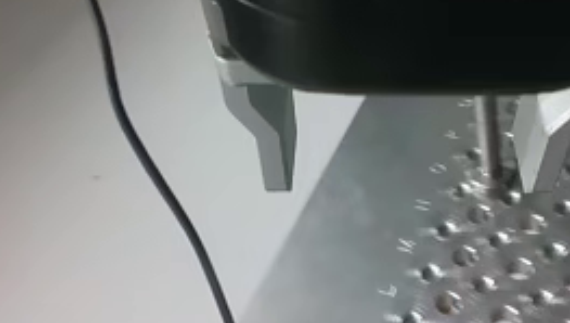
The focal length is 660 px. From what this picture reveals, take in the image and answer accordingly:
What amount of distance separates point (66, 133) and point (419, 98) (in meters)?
1.365

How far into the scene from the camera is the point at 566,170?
0.818 feet

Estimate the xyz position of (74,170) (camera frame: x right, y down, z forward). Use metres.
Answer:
(-0.437, 0.017, 1.447)

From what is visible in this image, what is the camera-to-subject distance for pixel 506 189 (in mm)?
251

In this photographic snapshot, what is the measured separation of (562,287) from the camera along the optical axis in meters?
0.219

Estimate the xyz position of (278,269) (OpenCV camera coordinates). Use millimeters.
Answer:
(-2, 42, 259)

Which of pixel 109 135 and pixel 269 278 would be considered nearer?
pixel 269 278

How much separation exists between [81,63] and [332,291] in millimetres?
1618

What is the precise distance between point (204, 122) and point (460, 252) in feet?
4.150

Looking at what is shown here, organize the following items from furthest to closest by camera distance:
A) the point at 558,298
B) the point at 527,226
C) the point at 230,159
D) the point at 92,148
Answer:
the point at 92,148 → the point at 230,159 → the point at 527,226 → the point at 558,298

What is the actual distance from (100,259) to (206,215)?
200 mm

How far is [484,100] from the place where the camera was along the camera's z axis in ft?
0.742

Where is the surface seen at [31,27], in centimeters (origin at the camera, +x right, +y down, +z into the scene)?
(-71.4, -38.3, 196.4)

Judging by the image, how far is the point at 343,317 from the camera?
0.775ft

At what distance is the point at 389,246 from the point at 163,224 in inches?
41.04

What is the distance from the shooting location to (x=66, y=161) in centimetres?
147.6

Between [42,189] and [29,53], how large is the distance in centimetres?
58.0

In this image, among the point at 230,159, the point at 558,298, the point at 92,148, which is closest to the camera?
the point at 558,298

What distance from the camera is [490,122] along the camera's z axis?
9.14 inches

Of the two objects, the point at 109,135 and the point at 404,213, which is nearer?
the point at 404,213

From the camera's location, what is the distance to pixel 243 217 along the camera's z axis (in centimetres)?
124.9

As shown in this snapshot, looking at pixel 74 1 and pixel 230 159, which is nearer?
pixel 230 159

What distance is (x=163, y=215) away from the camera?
4.168 feet
